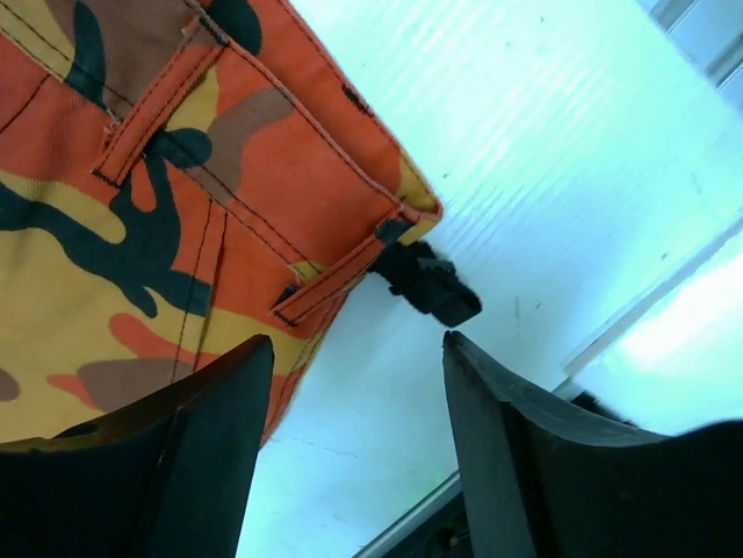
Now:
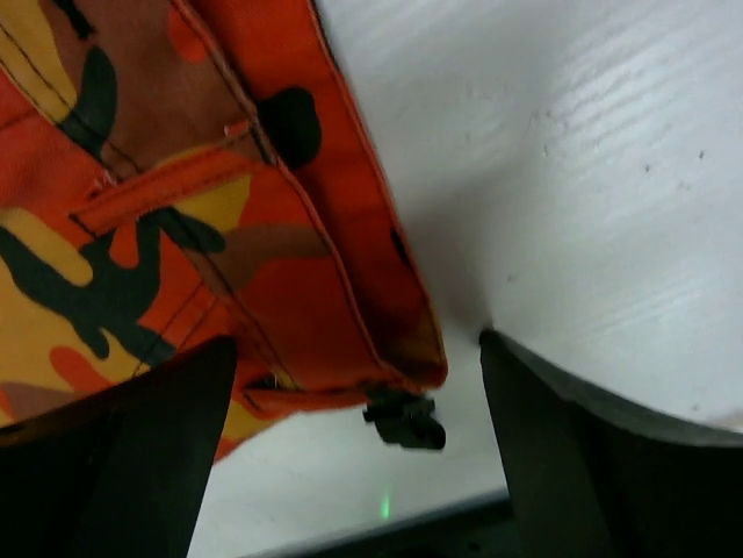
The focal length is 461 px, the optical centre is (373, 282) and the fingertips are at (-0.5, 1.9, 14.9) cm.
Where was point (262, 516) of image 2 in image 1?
[328, 516]
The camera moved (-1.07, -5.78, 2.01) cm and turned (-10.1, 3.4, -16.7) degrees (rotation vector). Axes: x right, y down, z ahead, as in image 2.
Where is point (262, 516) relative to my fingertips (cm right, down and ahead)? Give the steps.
In image 1: (328, 516)
Lens distortion: small
Corrected for the turn = (328, 516) rotated by (10.1, -3.4, 16.7) degrees = (254, 400)
Shift in y = 400 − 516 = -116 px
Pixels from centre = 400 − 282 = 118 px
Depth = (focal length × move down − pixels from centre × move ahead) ÷ shift = (461 × (-5.78) − 118 × 2.01) ÷ (-116) = (-2664.58 − 237.18) ÷ (-116) = -2901.76 ÷ (-116) = 25.0 cm
Right of the camera = (x − centre x) × depth ÷ focal length = (262 − 373) × 25.0 ÷ 461 = -6.0 cm
Down from the camera = (y − centre y) × depth ÷ focal length = (516 − 282) × 25.0 ÷ 461 = 12.7 cm
From the fingertips = (right, down, depth) − fingertips = (-6.0, 12.7, 25.0) − (-0.5, 1.9, 14.9) = (-5.5, 10.8, 10.1) cm
Between the fingers? no
